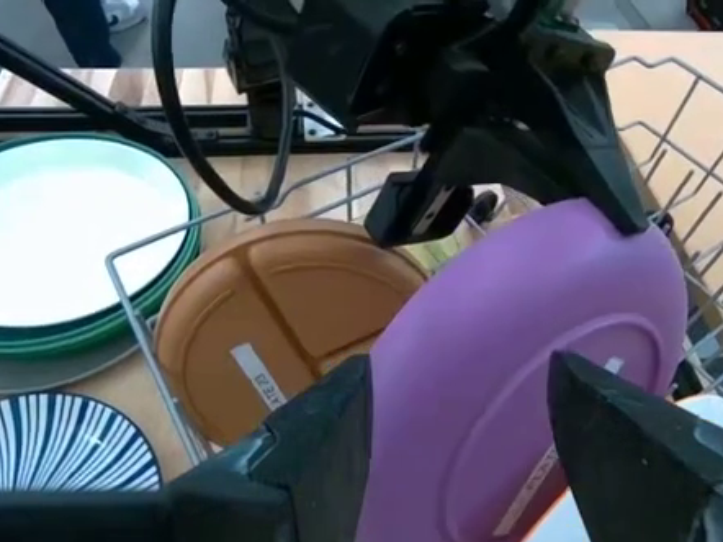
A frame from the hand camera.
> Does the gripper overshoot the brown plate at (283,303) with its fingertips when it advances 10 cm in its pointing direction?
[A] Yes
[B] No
[B] No
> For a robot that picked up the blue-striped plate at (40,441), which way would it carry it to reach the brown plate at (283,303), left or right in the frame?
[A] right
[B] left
[A] right
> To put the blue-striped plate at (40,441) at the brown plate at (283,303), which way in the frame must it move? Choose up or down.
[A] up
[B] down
[A] up
